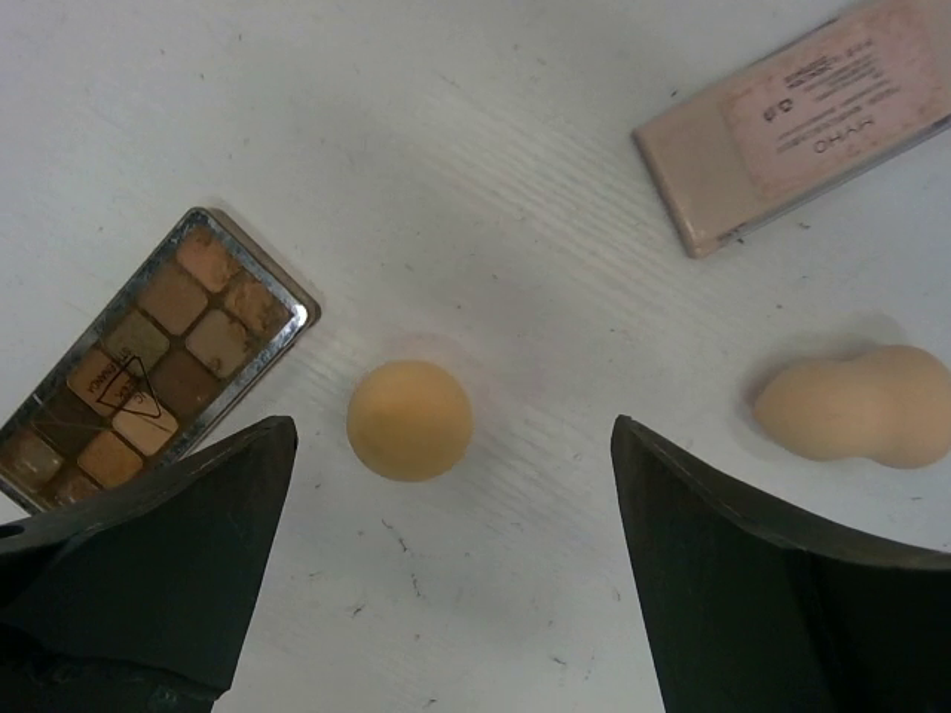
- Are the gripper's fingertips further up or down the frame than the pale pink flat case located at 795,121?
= down
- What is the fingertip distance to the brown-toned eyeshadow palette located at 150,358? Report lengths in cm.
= 12.0
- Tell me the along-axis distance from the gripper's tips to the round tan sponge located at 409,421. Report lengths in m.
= 0.016
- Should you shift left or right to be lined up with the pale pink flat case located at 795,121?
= right
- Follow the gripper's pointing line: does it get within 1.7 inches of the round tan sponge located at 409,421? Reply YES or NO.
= YES
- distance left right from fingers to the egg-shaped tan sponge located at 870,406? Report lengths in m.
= right: 0.126
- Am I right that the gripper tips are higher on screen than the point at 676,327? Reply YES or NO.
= NO
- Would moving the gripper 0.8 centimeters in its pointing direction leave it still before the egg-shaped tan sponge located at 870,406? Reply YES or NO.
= YES
